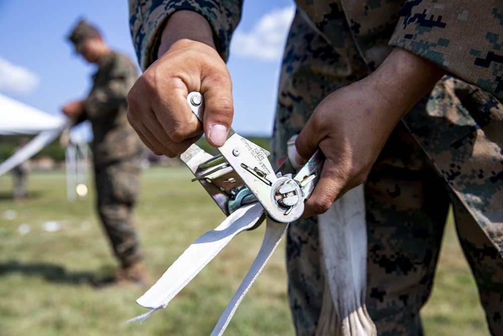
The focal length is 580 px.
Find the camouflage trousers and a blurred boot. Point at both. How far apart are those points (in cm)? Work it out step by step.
Camouflage trousers: pixel (119, 206), depth ≈ 382.2 cm
Blurred boot: pixel (127, 276), depth ≈ 375.4 cm
Offset in the image plane ≈ 45.6 cm
Depth offset = 382.2 - 375.4 = 6.8 cm
Distance = sqrt(offset in the image plane^2 + depth offset^2) = sqrt(45.6^2 + 6.8^2) = 46.1 cm
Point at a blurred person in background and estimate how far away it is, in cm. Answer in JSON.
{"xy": [112, 149], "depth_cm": 381.6}
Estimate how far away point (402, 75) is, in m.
1.73
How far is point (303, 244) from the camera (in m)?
2.05
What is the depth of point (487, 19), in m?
1.72
